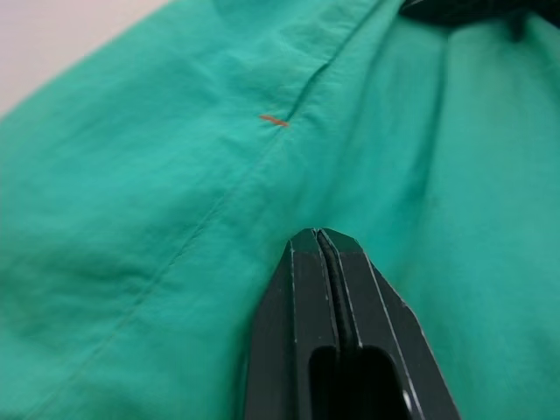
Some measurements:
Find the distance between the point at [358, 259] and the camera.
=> From where the picture was taken, the point at [358, 259] is about 0.073 m away.
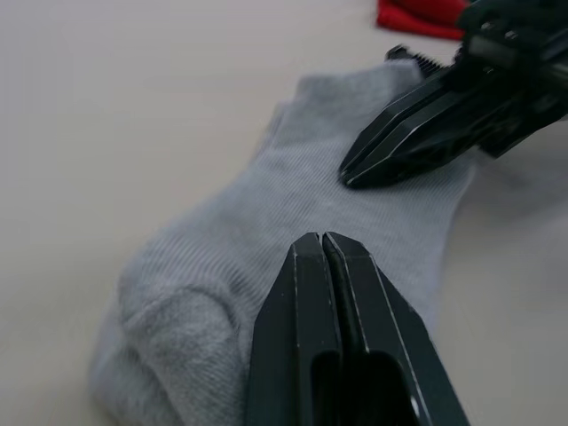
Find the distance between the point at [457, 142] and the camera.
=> From where the picture was taken, the point at [457, 142] is about 0.144 m away.
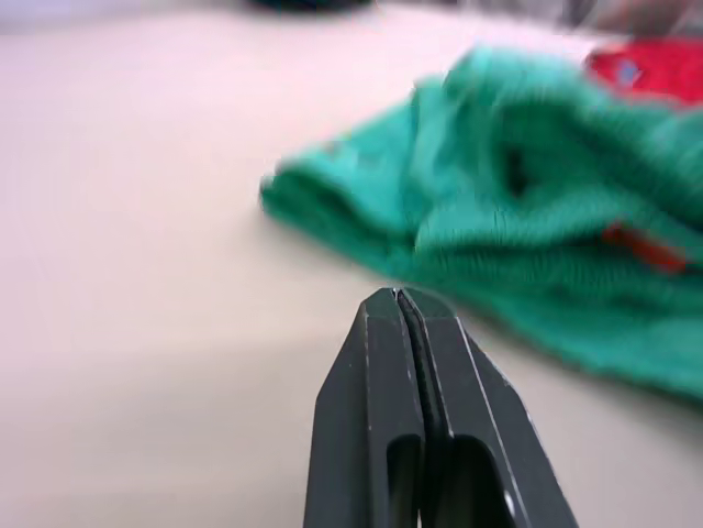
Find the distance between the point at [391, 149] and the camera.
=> From where the picture was taken, the point at [391, 149] is about 0.201 m away.
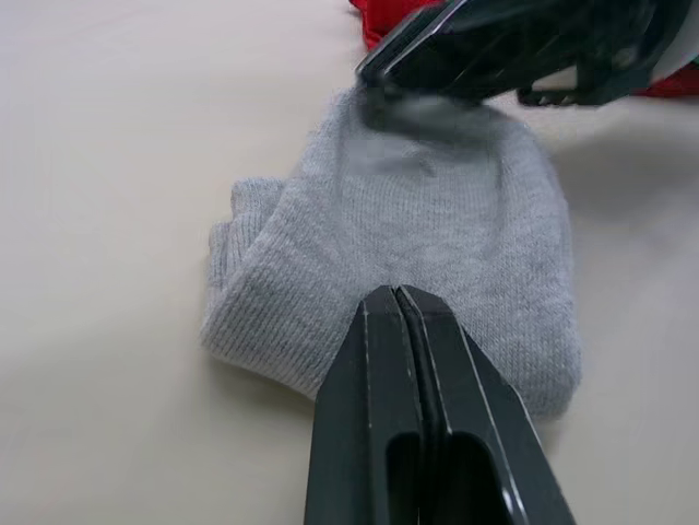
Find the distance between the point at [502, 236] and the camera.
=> From where the picture was taken, the point at [502, 236] is about 0.113 m away.
